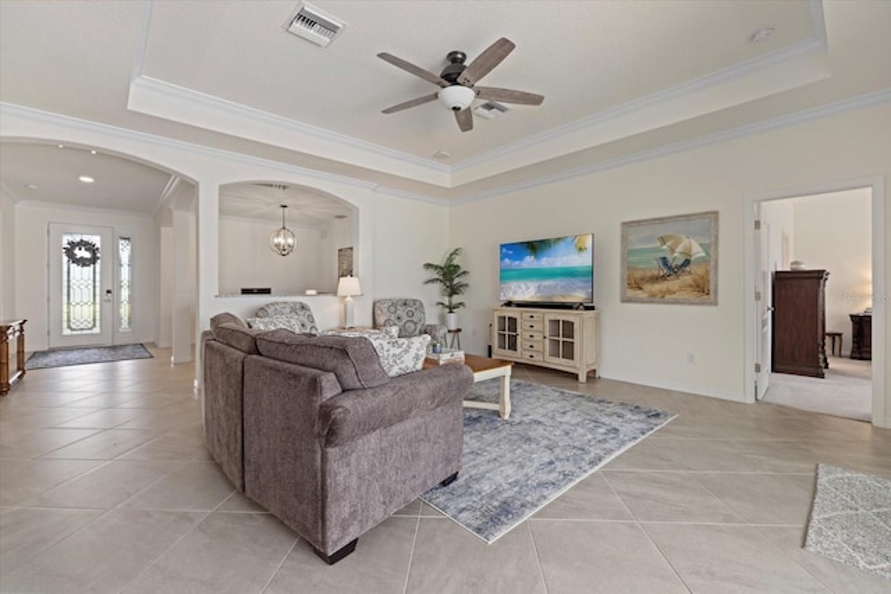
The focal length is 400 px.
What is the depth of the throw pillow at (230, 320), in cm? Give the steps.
Opposite edges: (209, 322), (245, 322)
True span ≈ 27.9 cm
Apparent span = 245 − 209 = 36 px
Depth = focal length × true span ÷ apparent span = 400 × 27.9 ÷ 36 = 310.0 cm
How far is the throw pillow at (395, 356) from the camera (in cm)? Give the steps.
Opposite edges: (369, 339), (430, 339)
True span ≈ 32.2 cm
Apparent span = 430 − 369 = 61 px
Depth = focal length × true span ÷ apparent span = 400 × 32.2 ÷ 61 = 211.1 cm
